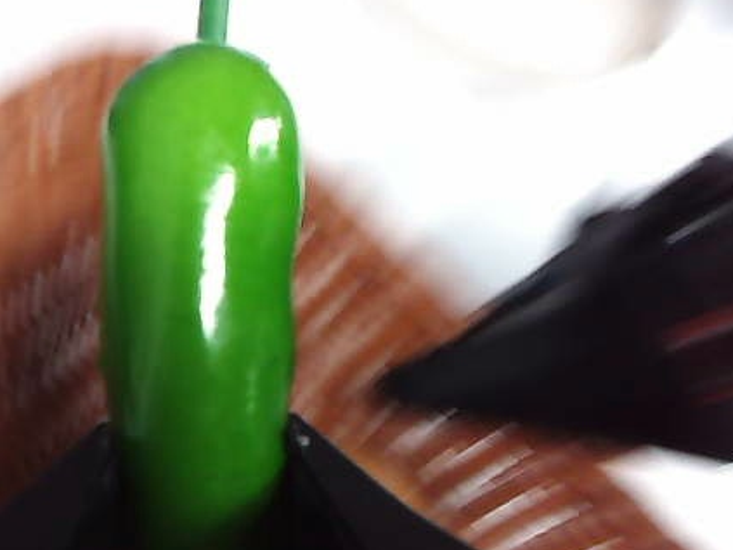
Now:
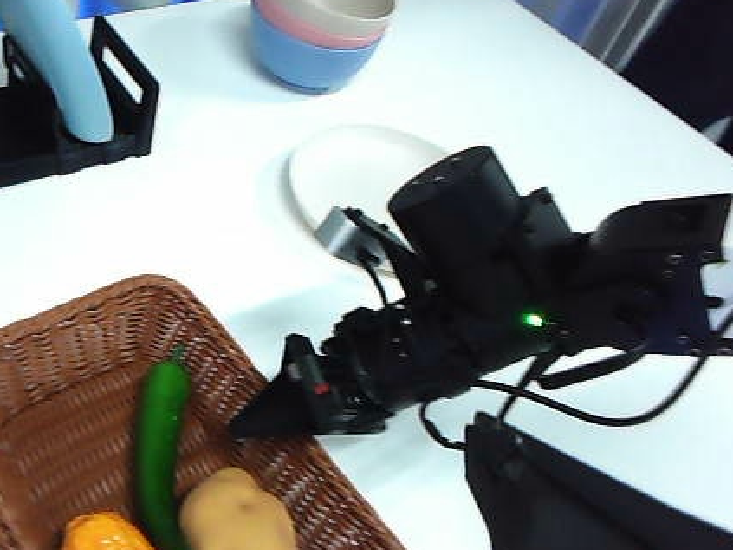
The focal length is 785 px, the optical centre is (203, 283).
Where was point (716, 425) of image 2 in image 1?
out of view
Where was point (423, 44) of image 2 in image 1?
out of view
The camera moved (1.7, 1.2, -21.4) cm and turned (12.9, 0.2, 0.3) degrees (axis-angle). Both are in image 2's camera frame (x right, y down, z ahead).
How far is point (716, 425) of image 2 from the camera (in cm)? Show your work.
In image 1: out of view, so can't triangulate
Depth ≈ 65.9 cm
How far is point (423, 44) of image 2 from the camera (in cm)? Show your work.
In image 1: out of view, so can't triangulate
Depth ≈ 101.9 cm
